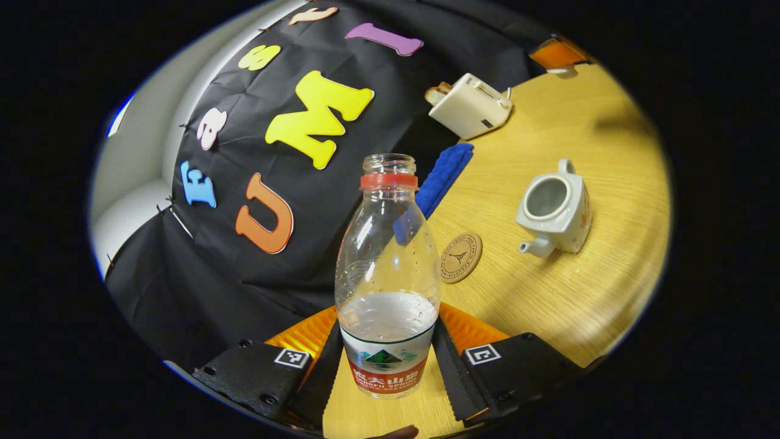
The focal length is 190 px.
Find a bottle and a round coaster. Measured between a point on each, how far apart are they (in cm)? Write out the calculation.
Bottle: at (388, 284), depth ~ 8.4 cm
Round coaster: at (456, 269), depth ~ 28.8 cm
Offset in the image plane ~ 12.0 cm
Depth offset = 28.8 - 8.4 = 20.4 cm
Distance = sqrt(offset in the image plane**2 + depth offset**2) = sqrt(12.0**2 + 20.4**2) = 23.7 cm
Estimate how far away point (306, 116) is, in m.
0.49
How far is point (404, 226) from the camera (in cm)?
8.8
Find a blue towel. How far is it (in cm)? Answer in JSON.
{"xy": [402, 227], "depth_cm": 8.7}
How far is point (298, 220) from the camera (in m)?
0.60
